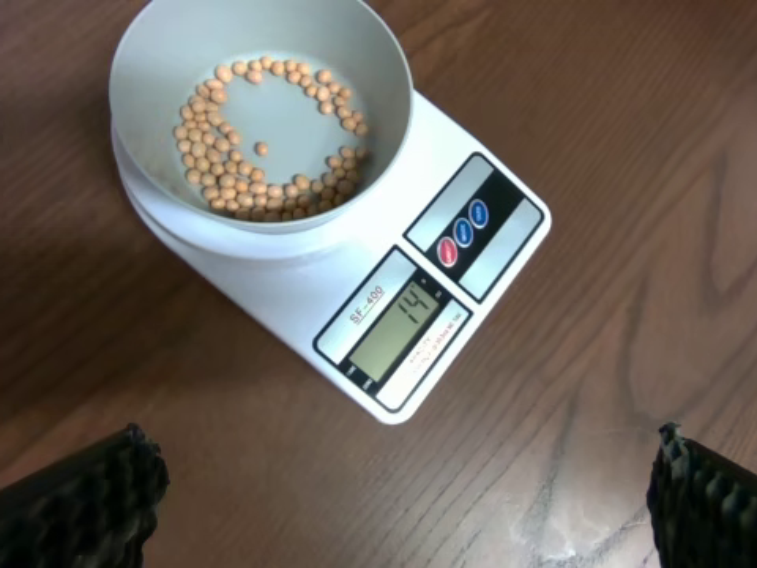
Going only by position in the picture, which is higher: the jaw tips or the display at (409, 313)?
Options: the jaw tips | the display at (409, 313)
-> the display at (409, 313)
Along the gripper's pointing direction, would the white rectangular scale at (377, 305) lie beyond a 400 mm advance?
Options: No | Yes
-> No
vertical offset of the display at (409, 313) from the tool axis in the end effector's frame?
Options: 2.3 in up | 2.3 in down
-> 2.3 in down
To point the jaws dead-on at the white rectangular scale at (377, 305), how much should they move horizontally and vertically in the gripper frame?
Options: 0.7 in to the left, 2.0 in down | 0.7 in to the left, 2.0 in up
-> 0.7 in to the left, 2.0 in down
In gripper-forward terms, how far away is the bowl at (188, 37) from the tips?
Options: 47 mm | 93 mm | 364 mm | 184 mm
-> 184 mm
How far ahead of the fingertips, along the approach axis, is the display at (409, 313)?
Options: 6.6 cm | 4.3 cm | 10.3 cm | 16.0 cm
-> 16.0 cm
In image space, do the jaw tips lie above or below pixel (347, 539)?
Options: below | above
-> above
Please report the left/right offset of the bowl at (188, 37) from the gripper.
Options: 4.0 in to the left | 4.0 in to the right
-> 4.0 in to the left
